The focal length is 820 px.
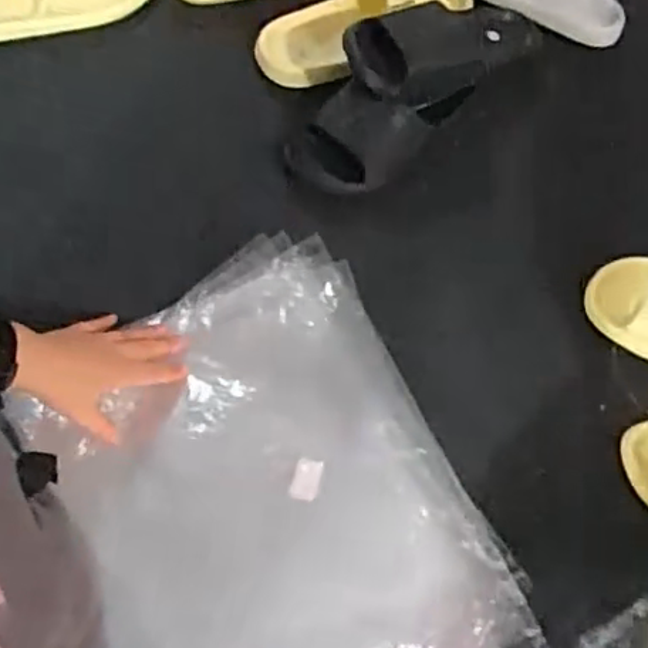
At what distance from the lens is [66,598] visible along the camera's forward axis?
0.483 m

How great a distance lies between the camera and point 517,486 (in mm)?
773

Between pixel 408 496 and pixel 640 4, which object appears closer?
pixel 408 496

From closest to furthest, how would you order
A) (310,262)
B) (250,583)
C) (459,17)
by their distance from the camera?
(250,583) → (310,262) → (459,17)

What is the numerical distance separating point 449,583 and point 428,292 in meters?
0.294

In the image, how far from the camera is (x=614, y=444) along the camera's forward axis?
778 millimetres

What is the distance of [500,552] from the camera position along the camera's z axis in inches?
27.28

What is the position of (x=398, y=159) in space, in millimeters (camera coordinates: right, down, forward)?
(76, -167, 829)

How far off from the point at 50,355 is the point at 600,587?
49.9cm

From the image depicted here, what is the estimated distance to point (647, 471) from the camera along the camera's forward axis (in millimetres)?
758

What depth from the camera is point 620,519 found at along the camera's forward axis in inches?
29.32

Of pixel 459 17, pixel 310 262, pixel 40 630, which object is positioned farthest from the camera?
pixel 459 17

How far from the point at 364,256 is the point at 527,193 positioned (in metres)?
0.181

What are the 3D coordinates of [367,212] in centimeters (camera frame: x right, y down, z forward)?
(4.5, -11.6, 84.9)

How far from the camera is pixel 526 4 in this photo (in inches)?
36.63

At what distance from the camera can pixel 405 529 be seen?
2.288 feet

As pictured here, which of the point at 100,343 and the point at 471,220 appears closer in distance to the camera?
the point at 100,343

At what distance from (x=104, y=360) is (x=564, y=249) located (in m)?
0.464

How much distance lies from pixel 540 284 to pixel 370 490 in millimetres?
281

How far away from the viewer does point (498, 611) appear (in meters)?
0.676

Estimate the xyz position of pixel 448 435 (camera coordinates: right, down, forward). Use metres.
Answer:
(0.121, 0.108, 0.807)

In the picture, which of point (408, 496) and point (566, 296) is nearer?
point (408, 496)

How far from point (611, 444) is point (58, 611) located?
524mm
